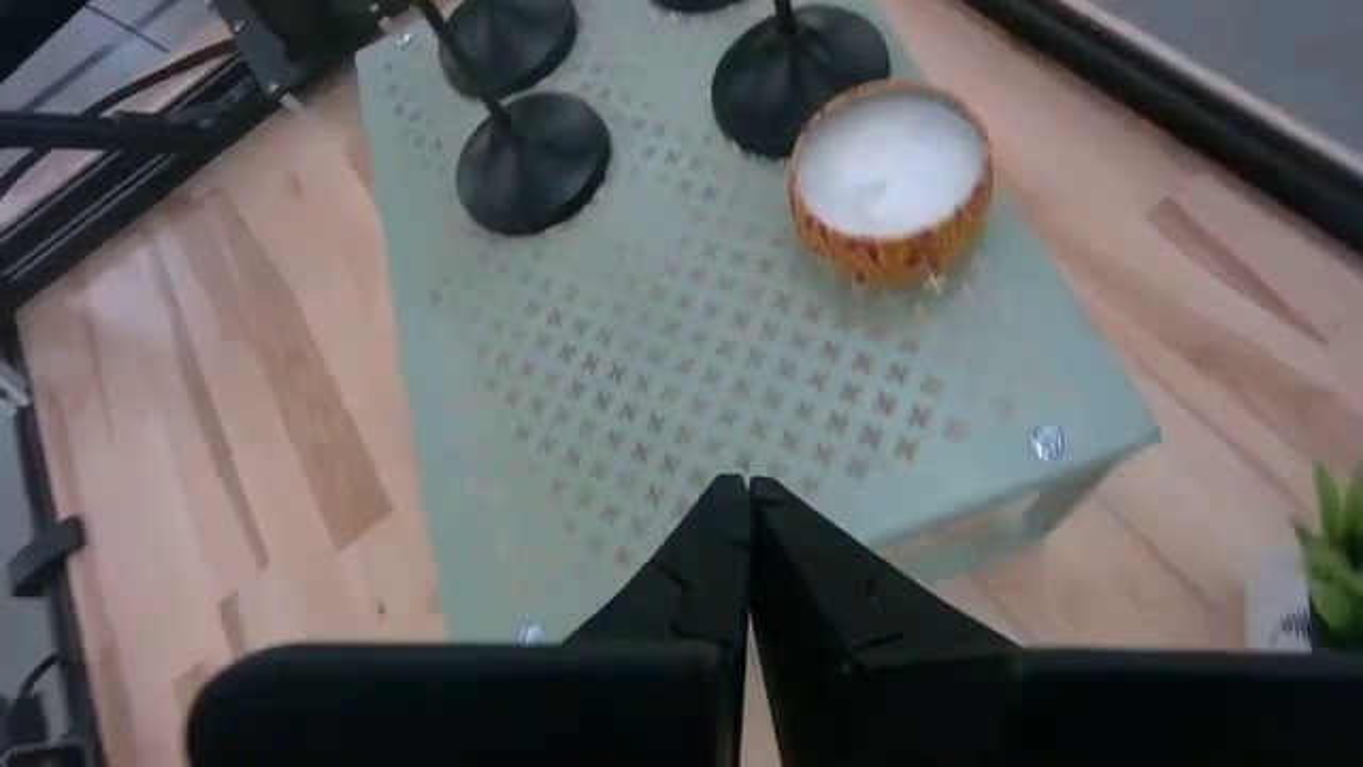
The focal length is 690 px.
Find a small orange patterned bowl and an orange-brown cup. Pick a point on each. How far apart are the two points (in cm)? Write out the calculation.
Small orange patterned bowl: pixel (891, 160), depth ~ 21.5 cm
Orange-brown cup: pixel (887, 263), depth ~ 20.8 cm
Offset across the image ~ 3.4 cm
Depth offset = 21.5 - 20.8 = 0.7 cm
Total distance = sqrt(offset across the image**2 + depth offset**2) = sqrt(3.4**2 + 0.7**2) = 3.5 cm
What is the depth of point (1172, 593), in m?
0.31
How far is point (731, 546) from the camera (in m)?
0.08
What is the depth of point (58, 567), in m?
0.49
